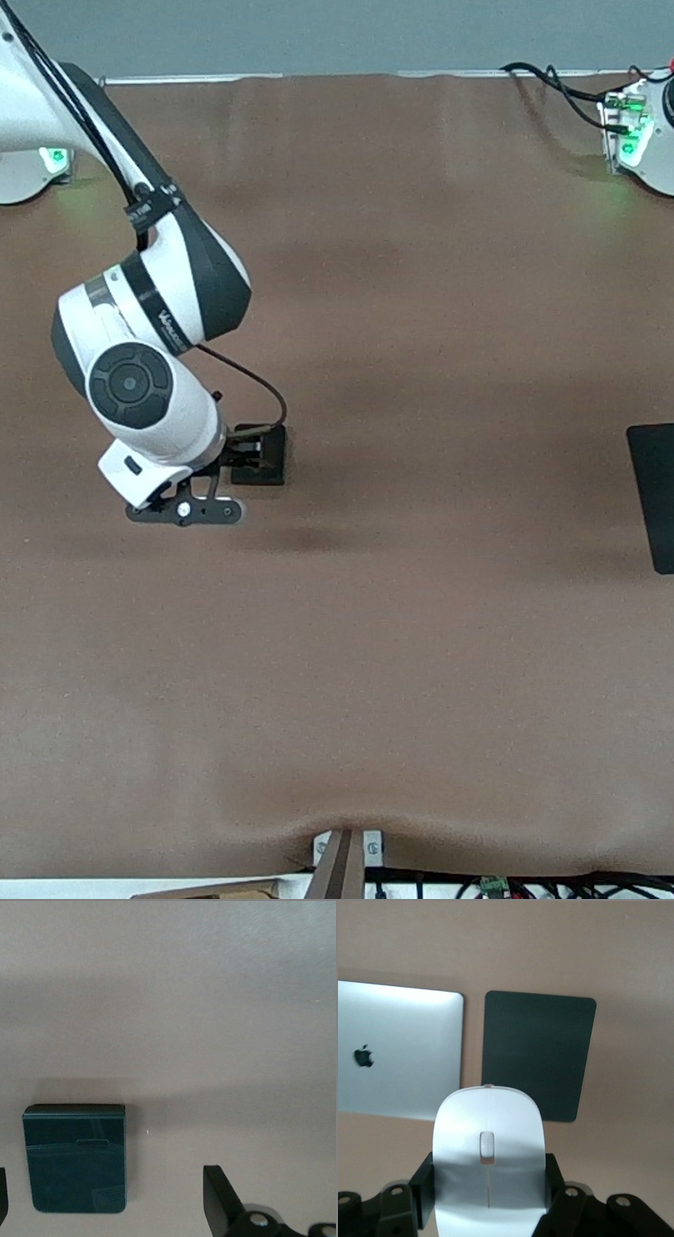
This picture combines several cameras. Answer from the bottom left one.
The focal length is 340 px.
breadth of the phone @ (75, 1157) (cm): 6.8
the phone @ (75, 1157) distance from lens (cm): 23.3
